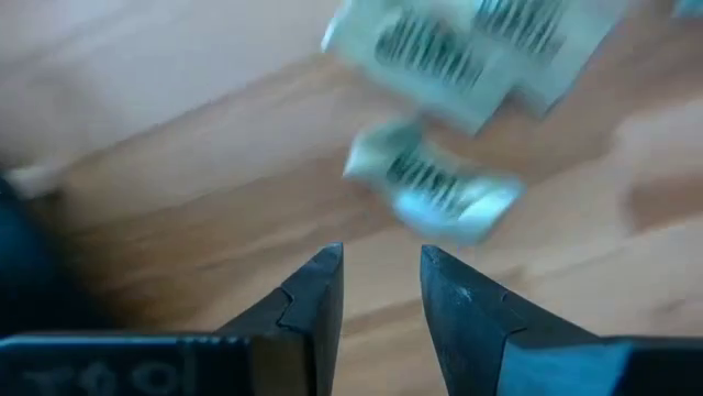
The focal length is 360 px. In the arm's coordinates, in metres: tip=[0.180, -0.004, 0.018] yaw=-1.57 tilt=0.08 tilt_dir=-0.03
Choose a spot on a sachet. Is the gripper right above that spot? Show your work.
Sachet: pixel (441, 193)
Spot straight below the gripper: (380, 229)
Gap right in the image ≈ 0.022 m
Gap up in the image ≈ 0.015 m
Image right, in the arm's axes = (cos(yaw), sin(yaw)) = (cos(-1.57), sin(-1.57)) = (0.001, -1.000)
Image up, in the arm's axes = (-sin(yaw), cos(yaw)) = (1.000, 0.001)
Move = gap right * image right + gap up * image up = 0.022 * (0.001, -1.000) + 0.015 * (1.000, 0.001) = (0.015, -0.022) m
Goal = tip + move = (0.180, -0.004) + (0.015, -0.022) = (0.195, -0.026) m
Distance to move = sqrt(0.015^2 + (-0.022)^2) = 0.027 m
Lined up (within 0.02 m)? 0.027 >= 0.02, so no
